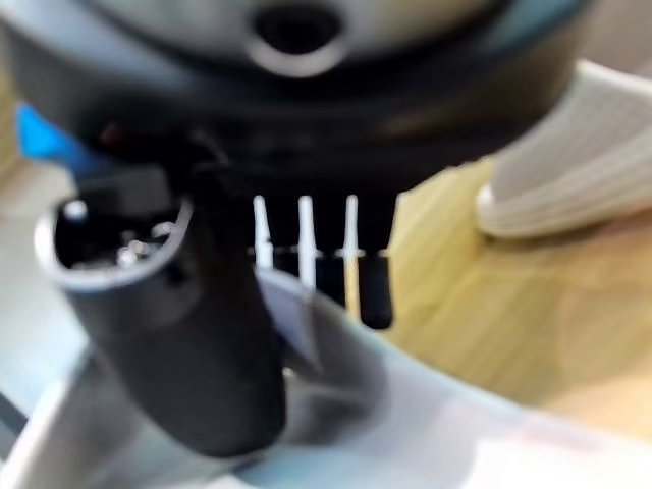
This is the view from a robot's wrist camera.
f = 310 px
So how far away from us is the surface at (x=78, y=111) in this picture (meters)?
0.048m.
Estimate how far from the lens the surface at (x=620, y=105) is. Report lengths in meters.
0.103m.
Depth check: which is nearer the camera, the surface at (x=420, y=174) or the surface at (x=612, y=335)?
The surface at (x=420, y=174).
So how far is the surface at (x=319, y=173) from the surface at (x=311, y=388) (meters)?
0.077m.
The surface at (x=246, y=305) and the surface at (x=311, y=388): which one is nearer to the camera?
The surface at (x=246, y=305).
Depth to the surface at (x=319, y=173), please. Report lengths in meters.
0.063m.
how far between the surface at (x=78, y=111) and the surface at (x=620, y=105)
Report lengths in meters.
0.153m.
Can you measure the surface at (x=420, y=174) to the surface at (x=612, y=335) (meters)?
0.088m.
